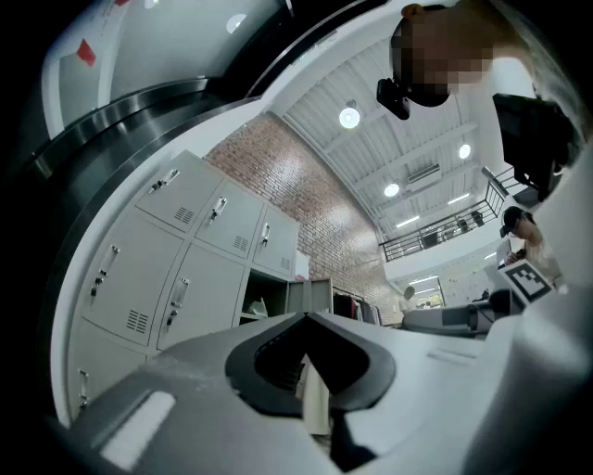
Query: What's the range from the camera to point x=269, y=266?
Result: 0.72 m
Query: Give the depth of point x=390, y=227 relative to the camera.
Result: 5.39 m
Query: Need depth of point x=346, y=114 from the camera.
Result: 2.50 m
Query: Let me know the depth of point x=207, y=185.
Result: 0.62 m
